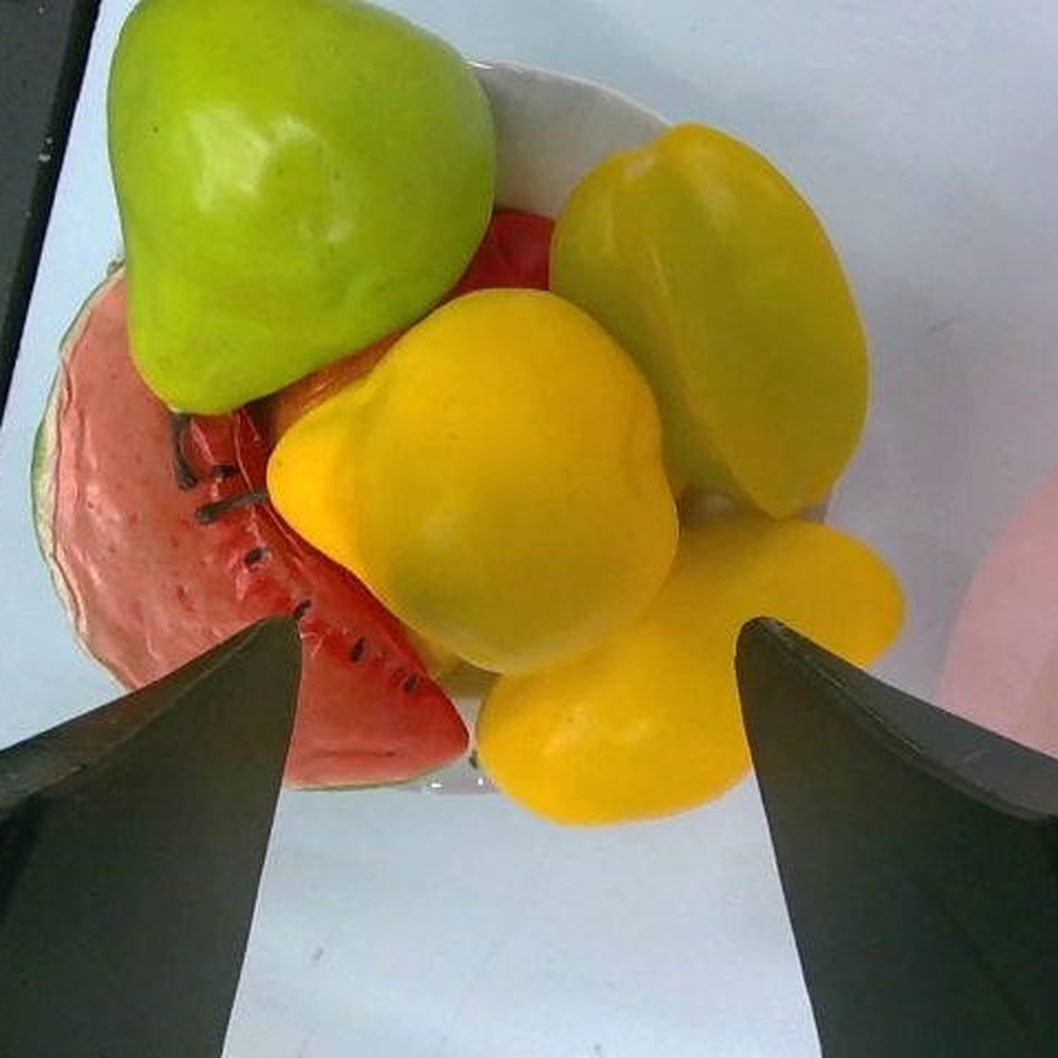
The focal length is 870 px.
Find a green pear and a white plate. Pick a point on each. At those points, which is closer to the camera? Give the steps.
Green pear: at (294, 188), depth ~ 14.6 cm
White plate: at (569, 100), depth ~ 20.1 cm
Depths: 14.6 < 20.1
Answer: green pear
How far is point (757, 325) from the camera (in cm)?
17.6
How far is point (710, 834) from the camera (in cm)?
34.0
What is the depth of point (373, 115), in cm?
14.6
